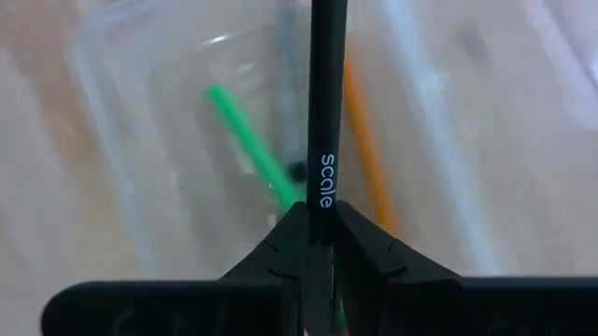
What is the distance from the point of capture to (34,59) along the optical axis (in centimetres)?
15.3

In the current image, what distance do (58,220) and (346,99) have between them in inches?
6.22

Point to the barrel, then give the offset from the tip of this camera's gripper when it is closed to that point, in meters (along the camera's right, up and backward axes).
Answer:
[323,190], offset (-0.003, 0.012, 0.016)

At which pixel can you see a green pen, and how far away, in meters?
[249, 135], 0.146 meters

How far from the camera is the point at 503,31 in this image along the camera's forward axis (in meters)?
0.140

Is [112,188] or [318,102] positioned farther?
[112,188]

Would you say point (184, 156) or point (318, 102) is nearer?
point (318, 102)

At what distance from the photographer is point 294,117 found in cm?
14.7

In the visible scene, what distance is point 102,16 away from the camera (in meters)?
0.150

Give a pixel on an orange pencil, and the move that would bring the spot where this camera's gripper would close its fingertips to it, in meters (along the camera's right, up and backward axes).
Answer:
(363, 148), offset (0.021, 0.028, -0.036)

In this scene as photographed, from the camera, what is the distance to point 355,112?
0.472 ft

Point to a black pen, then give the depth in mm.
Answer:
(326, 93), 89 mm

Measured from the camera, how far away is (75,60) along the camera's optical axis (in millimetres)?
152

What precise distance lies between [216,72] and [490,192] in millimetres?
143

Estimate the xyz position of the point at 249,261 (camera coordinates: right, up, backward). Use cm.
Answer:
(-1.0, -2.0, -6.5)

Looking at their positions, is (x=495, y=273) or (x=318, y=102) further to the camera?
(x=495, y=273)

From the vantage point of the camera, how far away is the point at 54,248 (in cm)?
15.6

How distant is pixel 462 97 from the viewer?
0.467 ft

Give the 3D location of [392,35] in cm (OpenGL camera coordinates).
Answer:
(4.5, 6.3, -14.3)

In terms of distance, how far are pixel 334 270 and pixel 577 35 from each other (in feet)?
0.506

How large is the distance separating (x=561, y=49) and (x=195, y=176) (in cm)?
18.2
